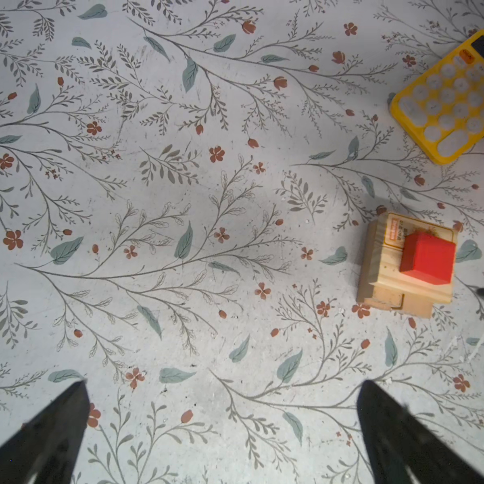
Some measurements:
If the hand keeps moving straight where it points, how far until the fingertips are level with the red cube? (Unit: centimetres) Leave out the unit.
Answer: 11.7
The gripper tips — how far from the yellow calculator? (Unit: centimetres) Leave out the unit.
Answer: 39.0
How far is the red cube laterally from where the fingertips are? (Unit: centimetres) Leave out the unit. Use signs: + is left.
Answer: -15.7
